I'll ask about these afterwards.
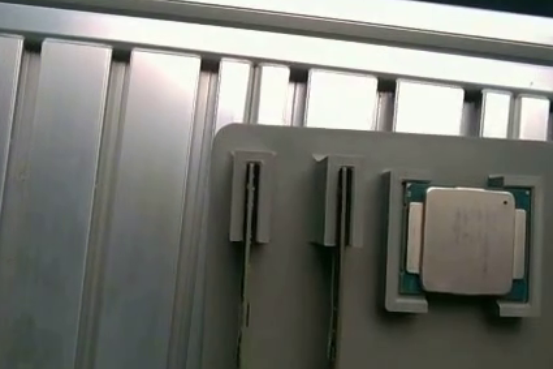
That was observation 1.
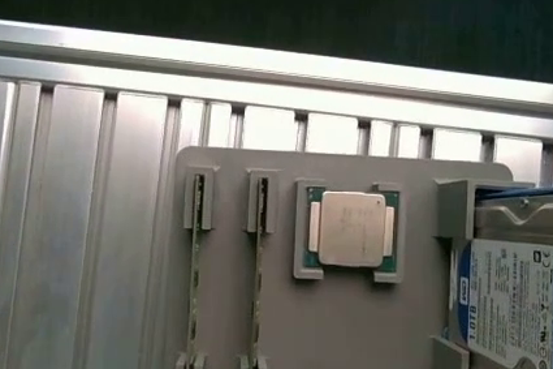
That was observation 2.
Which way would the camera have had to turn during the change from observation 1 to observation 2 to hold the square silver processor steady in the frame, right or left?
left
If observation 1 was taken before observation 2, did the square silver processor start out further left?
no
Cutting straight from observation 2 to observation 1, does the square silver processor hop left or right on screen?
right
